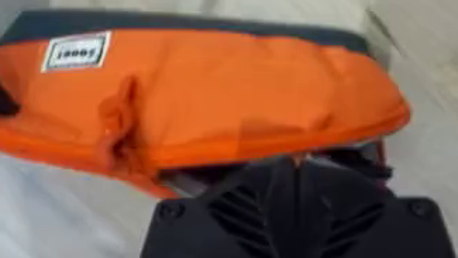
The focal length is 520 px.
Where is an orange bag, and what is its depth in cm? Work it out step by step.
Pixel: (152, 93)
Endpoints: (9, 93), (402, 126)
Span in the image = sqrt((402 - 9)^2 + (126 - 93)^2) = 394 px
Physical span ≈ 19.7 cm
Distance = focal length * physical span / span in the image = 520 * 19.7 / 394 = 26.0 cm
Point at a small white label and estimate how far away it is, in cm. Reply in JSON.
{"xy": [78, 51], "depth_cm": 26.7}
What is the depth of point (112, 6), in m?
0.298
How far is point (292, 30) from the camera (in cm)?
28.9
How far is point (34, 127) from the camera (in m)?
0.249
